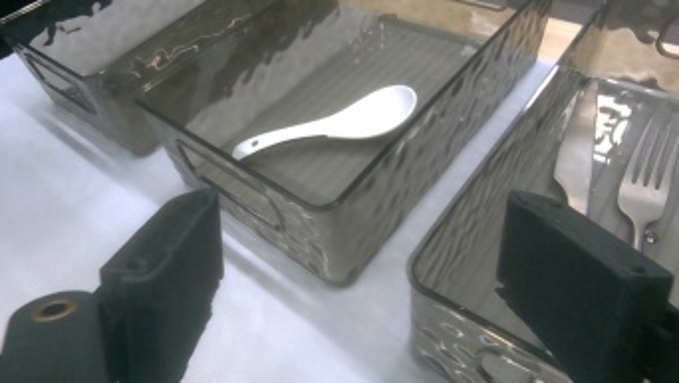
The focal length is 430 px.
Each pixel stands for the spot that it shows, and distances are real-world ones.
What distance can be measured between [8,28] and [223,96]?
0.190 meters

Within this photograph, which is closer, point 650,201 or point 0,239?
point 650,201

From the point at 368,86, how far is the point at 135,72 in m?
0.174

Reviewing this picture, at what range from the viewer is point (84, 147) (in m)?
0.338

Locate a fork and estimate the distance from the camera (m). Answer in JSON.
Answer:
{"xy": [648, 187], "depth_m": 0.262}

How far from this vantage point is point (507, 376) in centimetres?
16.7

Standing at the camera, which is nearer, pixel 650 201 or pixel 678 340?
pixel 678 340

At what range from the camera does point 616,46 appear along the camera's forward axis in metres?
0.308

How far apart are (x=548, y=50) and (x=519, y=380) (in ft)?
0.933

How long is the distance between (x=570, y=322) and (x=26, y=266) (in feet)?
1.025

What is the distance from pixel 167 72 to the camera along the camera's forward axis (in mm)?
259

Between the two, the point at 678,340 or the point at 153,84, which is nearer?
the point at 678,340

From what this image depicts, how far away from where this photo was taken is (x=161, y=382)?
0.221 ft

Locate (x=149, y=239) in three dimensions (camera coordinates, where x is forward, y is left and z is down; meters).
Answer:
(0.073, 0.033, 0.008)

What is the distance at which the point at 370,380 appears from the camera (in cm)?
21.0

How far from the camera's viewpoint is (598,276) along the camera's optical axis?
0.072 m

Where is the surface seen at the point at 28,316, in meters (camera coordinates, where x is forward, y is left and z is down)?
(0.058, 0.044, 0.018)

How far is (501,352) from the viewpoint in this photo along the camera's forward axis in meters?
0.147
